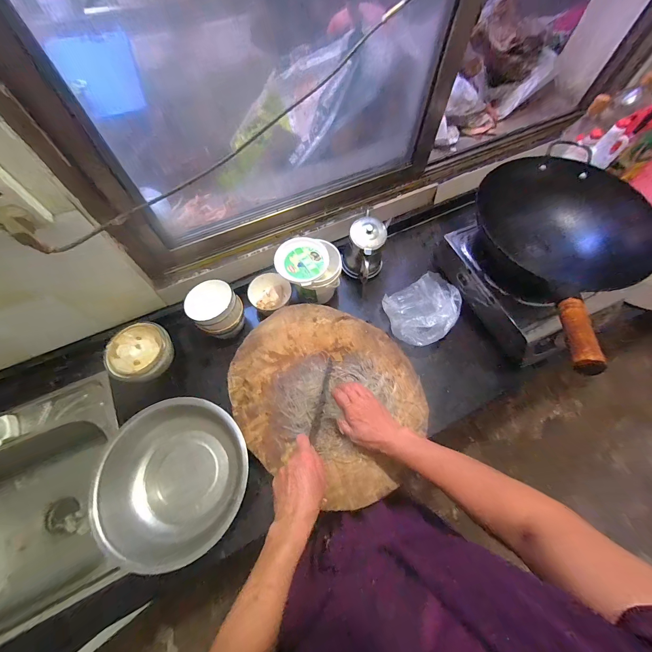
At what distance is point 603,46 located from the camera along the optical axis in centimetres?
84.4

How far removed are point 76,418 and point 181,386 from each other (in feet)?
0.721

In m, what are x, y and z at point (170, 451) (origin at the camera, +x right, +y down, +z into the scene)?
(-0.334, 0.269, 0.626)

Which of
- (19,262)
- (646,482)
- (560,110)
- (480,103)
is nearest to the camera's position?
(19,262)

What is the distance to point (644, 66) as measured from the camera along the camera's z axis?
2.573 ft

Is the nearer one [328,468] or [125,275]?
[328,468]

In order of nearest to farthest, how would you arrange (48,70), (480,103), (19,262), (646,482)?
(48,70) < (19,262) < (480,103) < (646,482)

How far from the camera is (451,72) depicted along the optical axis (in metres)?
0.608

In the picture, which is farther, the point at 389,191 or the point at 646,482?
the point at 646,482

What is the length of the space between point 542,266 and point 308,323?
1.992 feet

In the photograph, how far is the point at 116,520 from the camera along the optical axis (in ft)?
1.759

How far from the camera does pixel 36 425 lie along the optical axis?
67.2 centimetres

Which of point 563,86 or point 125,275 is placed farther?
point 563,86

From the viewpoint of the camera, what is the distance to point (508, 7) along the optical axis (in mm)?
829

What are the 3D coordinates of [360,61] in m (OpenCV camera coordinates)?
(0.090, -0.697, 0.768)

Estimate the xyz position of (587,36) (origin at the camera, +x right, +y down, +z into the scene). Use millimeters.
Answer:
(793, -877, 881)

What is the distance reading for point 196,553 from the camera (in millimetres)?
502

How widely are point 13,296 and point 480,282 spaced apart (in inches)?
39.36

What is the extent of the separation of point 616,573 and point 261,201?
880 mm

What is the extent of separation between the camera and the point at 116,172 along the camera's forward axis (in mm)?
486

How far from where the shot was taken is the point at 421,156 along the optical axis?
75.8cm

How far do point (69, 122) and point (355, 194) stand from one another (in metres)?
0.569

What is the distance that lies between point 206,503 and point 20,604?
509 millimetres
